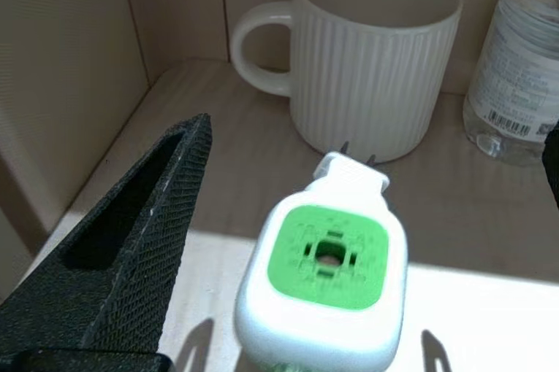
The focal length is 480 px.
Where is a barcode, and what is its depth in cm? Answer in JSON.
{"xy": [510, 123], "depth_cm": 29.0}
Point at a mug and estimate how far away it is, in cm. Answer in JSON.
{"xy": [369, 55], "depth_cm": 24.7}
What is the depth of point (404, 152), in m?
0.30
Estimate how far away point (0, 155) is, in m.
0.20
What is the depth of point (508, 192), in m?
0.29
